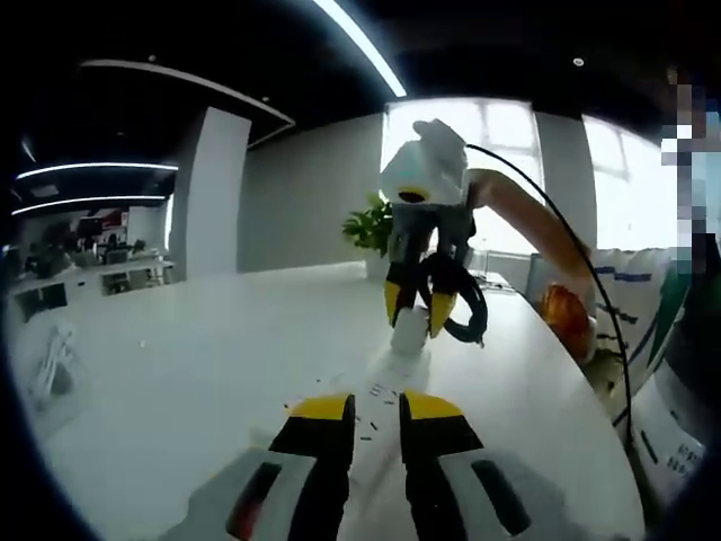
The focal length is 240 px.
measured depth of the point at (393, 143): 233.9 centimeters
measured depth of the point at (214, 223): 209.2 centimeters
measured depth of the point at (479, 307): 20.5 centimeters
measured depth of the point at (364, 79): 198.8 centimeters
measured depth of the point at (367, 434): 15.6 centimeters
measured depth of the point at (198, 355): 23.3 centimeters
